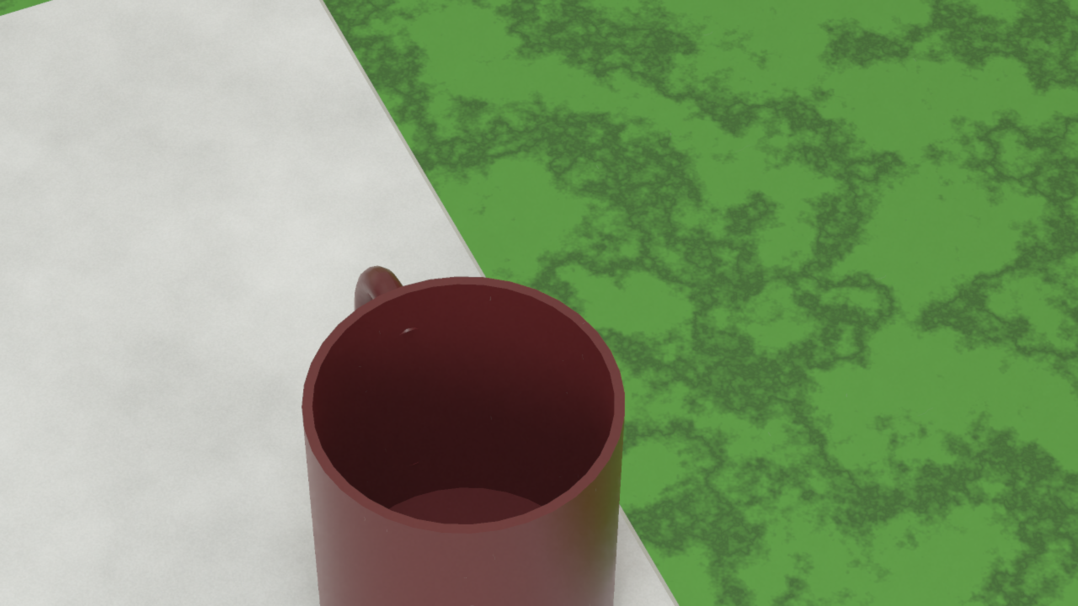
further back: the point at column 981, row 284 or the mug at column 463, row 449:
The point at column 981, row 284
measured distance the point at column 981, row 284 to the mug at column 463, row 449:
1063 mm
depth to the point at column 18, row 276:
934 mm
